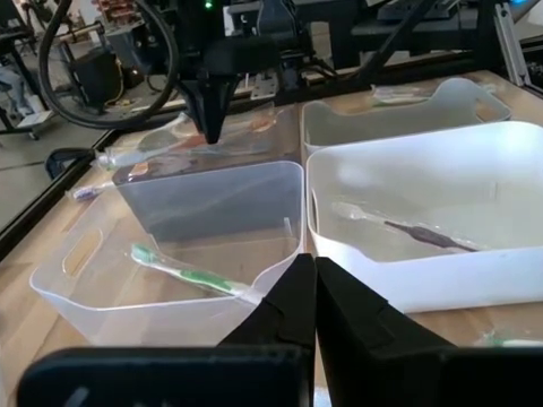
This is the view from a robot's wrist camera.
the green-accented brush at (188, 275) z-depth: 33.8 centimetres.
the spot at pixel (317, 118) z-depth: 46.8 centimetres.
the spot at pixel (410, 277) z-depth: 24.6 centimetres.
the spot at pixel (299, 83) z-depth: 72.2 centimetres.
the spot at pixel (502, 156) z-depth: 32.2 centimetres.
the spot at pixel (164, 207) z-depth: 38.0 centimetres.
